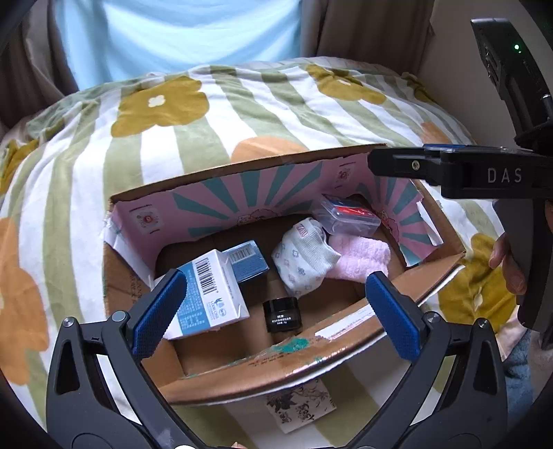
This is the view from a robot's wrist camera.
Judging by eye, pixel (340,297) is 21 centimetres from the camera.
Along the camera's viewing axis, the patterned white sock located at (304,257) is 20 centimetres out.
Between the patterned white sock located at (304,257) and the white-and-blue carton located at (211,293), the distance is 9 centimetres.
The depth of the pink fluffy roll located at (359,255) is 21 centimetres.
The pink fluffy roll located at (359,255) lies at a distance from the open cardboard box located at (345,340) of about 11 centimetres.
The range from the camera to the open cardboard box located at (345,340) is 12 centimetres.
